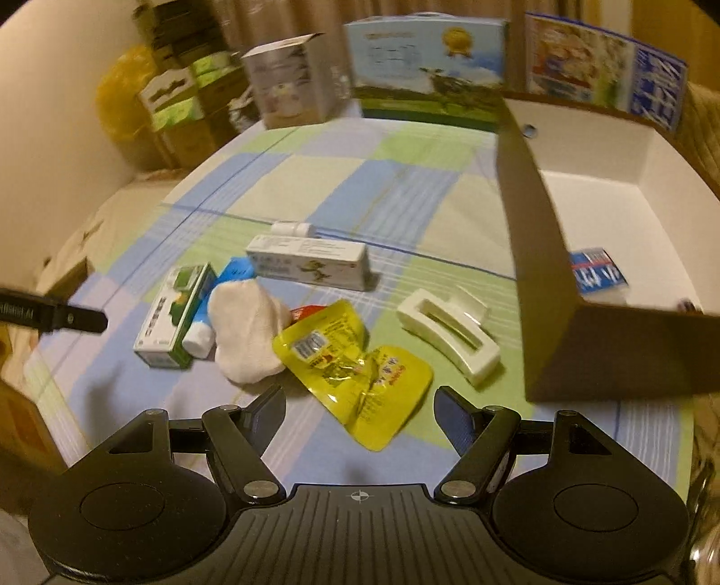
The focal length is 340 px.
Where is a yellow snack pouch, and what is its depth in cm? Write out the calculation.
Pixel: (373, 390)
Edge pixels: (298, 322), (408, 416)
Size in the image = sqrt((408 - 298)**2 + (416 - 322)**2) = 145 px
Physical size ~ 10.4 cm
Depth = focal length * physical size / size in the image = 340 * 10.4 / 145 = 24.4 cm
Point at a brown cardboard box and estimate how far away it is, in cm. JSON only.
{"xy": [291, 74], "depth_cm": 50.2}
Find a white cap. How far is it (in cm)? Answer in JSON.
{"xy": [198, 340], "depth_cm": 27.4}
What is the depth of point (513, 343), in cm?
25.3
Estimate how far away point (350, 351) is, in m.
0.243
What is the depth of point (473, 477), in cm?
6.1
